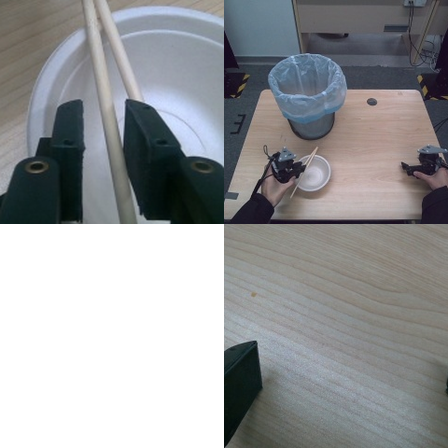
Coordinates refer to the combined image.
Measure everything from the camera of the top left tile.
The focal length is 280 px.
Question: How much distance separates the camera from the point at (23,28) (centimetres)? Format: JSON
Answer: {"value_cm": 17.9}

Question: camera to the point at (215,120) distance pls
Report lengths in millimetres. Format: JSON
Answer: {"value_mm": 170}

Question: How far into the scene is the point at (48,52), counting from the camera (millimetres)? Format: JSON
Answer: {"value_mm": 175}

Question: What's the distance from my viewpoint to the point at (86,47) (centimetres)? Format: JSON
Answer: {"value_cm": 12.0}

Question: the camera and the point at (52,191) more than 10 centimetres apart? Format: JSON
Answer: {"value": false}

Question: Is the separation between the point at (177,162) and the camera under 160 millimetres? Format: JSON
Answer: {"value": true}

